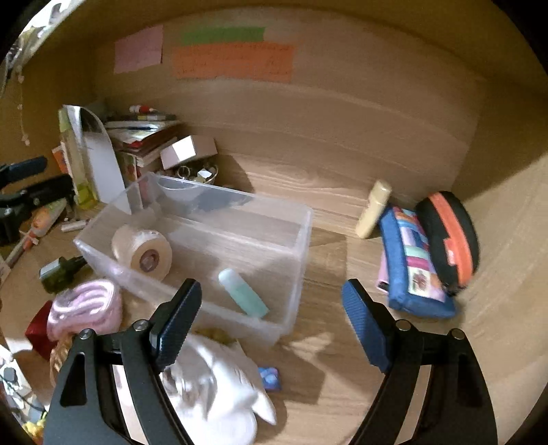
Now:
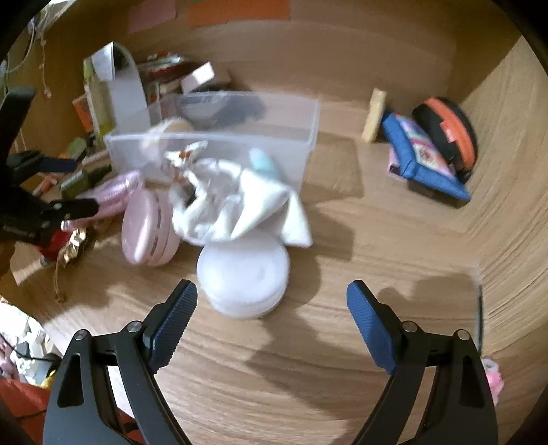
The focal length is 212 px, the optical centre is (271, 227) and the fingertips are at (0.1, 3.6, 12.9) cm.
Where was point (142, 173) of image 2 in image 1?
[117, 279]
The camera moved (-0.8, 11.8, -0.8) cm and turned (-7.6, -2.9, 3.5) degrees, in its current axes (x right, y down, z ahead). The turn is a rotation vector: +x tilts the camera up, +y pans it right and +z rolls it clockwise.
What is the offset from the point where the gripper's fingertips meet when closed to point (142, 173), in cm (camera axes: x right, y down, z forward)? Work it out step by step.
In image 1: (117, 279)
Lens distortion: too large to triangulate
Depth by eye ≈ 23.2 cm
Right of the camera ≈ -16.7 cm
Down from the camera ≈ -7.1 cm
Offset = (right, down, depth) − fingertips = (-16.7, -7.1, 23.2) − (0.1, 3.6, 12.9) = (-16.8, -10.7, 10.3) cm
Between the fingers? no
